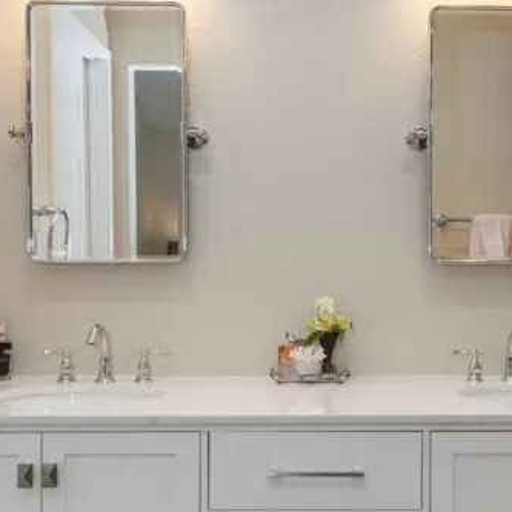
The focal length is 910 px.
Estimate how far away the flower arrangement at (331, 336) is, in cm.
236.1
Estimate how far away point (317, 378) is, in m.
2.338
